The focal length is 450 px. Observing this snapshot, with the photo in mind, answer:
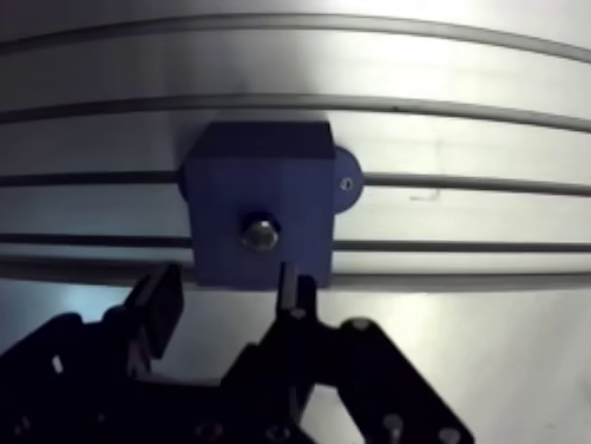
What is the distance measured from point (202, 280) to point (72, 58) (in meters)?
0.167

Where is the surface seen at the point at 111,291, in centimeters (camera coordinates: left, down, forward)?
(14.0, 5.2, 32.0)

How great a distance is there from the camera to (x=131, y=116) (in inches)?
10.72

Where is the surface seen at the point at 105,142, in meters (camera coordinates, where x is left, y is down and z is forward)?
(0.127, -0.053, 0.280)

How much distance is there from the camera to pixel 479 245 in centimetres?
31.3

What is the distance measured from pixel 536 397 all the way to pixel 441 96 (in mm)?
311

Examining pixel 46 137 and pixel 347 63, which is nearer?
pixel 347 63

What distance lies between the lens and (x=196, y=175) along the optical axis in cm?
21.6

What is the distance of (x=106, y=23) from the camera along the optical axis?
0.801 ft

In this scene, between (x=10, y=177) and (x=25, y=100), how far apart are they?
2.59 inches

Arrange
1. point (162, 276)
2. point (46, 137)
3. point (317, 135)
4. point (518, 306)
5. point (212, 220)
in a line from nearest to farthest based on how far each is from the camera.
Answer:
point (162, 276) < point (212, 220) < point (317, 135) < point (46, 137) < point (518, 306)

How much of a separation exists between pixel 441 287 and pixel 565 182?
0.122m

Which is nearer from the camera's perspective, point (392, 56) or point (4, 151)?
point (392, 56)

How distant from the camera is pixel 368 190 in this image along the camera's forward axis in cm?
29.4

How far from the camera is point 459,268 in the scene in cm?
32.1

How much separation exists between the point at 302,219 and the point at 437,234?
0.126 meters

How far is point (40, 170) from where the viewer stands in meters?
0.289

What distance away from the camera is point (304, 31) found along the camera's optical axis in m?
0.248

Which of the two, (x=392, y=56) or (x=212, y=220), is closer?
(x=212, y=220)

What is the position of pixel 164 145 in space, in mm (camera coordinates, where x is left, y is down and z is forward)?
(85, -49, 281)

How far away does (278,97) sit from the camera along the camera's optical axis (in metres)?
0.271

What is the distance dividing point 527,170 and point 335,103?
14.1cm

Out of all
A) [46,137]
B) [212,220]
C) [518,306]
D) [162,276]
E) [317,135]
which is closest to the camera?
[162,276]
